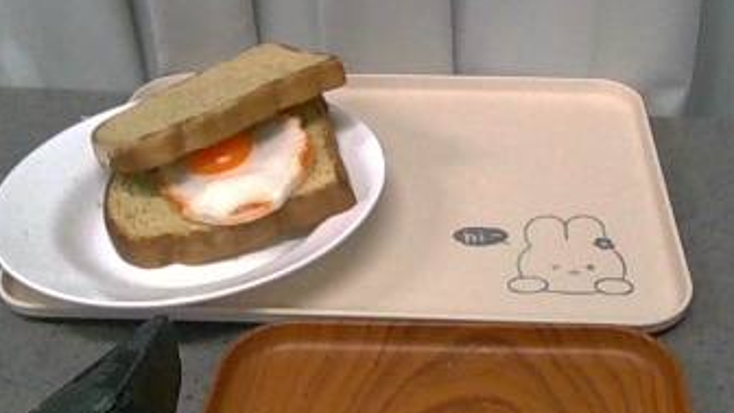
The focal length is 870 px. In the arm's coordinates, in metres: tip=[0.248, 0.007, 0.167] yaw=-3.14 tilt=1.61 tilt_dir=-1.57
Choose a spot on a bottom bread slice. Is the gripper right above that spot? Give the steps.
Bottom bread slice: pixel (256, 234)
Spot straight below the gripper: below the picture
Offset right in the picture ≈ -0.123 m
Offset up in the picture ≈ 0.327 m
Picture right, in the arm's axes = (cos(yaw), sin(yaw)) = (cos(-3.14), sin(-3.14)) = (-1.000, -0.002)
Picture up, in the arm's axes = (-sin(yaw), cos(yaw)) = (0.002, -1.000)
Move = offset right * picture right + offset up * picture up = -0.123 * (-1.000, -0.002) + 0.327 * (0.002, -1.000) = (0.124, -0.327) m
New position = tip + move = (0.248, 0.007) + (0.124, -0.327) = (0.372, -0.320) m
Length of the move = sqrt(0.124^2 + (-0.327)^2) = 0.350 m
Lined up (within 0.02 m)? 0.350 >= 0.02, so no
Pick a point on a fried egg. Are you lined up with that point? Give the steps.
Fried egg: pixel (232, 171)
Spot straight below the gripper: below the picture
Offset right in the picture ≈ -0.140 m
Offset up in the picture ≈ 0.357 m
Picture right, in the arm's axes = (cos(yaw), sin(yaw)) = (cos(-3.14), sin(-3.14)) = (-1.000, -0.002)
Picture up, in the arm's axes = (-sin(yaw), cos(yaw)) = (0.002, -1.000)
Move = offset right * picture right + offset up * picture up = -0.140 * (-1.000, -0.002) + 0.357 * (0.002, -1.000) = (0.141, -0.357) m
New position = tip + move = (0.248, 0.007) + (0.141, -0.357) = (0.389, -0.350) m
Length of the move = sqrt(0.141^2 + (-0.357)^2) = 0.384 m
Lined up (within 0.02 m)? 0.384 >= 0.02, so no
